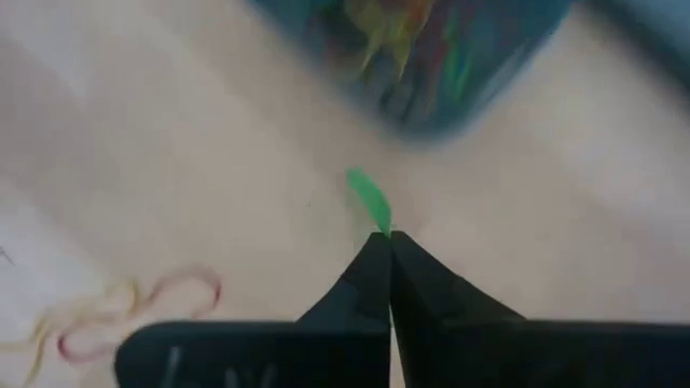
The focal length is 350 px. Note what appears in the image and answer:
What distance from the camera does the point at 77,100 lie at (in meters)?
0.276

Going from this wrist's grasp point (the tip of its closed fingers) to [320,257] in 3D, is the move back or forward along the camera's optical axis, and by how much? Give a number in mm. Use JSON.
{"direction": "forward", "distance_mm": 172}

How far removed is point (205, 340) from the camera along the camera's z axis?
34 millimetres

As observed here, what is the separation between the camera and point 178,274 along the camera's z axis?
284mm

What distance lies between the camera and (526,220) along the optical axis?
27.8 cm

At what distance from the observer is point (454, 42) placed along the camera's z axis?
257 mm

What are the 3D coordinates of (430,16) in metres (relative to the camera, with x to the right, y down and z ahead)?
(0.063, -0.130, 0.255)

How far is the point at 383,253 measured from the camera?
0.090 m

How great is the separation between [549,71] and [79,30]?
370mm

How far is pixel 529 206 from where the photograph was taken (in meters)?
0.277

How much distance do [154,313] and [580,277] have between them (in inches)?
13.70

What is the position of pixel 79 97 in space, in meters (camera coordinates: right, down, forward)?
(-0.211, -0.076, 0.276)

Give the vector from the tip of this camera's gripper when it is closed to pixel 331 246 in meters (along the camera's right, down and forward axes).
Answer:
(-0.021, 0.024, 0.172)

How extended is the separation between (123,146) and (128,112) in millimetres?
27

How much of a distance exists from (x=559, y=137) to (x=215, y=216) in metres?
0.280

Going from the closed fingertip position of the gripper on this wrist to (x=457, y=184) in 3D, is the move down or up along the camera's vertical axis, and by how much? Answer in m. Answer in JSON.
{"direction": "up", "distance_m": 0.025}

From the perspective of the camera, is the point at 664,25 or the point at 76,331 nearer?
the point at 664,25

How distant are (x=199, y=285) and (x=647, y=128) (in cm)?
37.7

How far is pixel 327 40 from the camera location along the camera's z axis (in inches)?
10.60

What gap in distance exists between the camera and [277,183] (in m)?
0.278

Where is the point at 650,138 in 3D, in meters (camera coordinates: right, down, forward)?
(0.241, -0.043, 0.272)

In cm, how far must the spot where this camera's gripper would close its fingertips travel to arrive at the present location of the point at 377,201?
17.0

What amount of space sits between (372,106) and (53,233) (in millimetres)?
278
